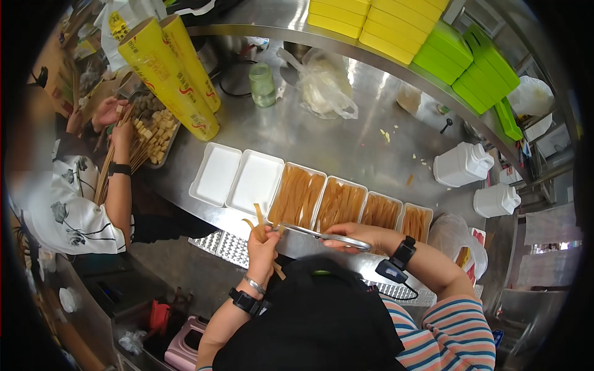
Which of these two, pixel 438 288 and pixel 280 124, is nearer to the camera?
pixel 438 288

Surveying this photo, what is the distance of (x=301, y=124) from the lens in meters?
0.56

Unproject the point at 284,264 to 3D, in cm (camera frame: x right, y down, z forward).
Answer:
(-3.7, 20.4, 45.6)

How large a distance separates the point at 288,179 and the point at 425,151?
1.614 feet

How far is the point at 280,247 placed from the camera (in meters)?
0.49

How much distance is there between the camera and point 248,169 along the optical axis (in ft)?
1.68

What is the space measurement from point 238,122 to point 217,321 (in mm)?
546

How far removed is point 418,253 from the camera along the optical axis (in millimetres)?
297

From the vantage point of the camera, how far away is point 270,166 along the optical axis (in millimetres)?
516

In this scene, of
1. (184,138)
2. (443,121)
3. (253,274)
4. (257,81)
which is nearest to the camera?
(253,274)

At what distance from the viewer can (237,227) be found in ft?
1.64

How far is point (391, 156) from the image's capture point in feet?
1.81

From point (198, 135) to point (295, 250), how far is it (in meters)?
0.43

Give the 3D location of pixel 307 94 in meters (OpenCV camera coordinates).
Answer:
(0.025, -0.252, 0.495)

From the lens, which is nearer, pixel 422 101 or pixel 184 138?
pixel 184 138

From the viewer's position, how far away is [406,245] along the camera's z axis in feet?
1.04

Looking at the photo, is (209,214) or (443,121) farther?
(443,121)

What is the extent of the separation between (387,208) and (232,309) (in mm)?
469

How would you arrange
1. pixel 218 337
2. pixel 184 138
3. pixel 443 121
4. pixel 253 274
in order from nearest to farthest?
pixel 218 337, pixel 253 274, pixel 184 138, pixel 443 121

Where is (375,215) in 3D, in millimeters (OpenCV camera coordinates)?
(210, 87, 492)

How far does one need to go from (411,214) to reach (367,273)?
0.721 feet

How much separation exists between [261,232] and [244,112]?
380 mm

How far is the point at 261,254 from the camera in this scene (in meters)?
0.39
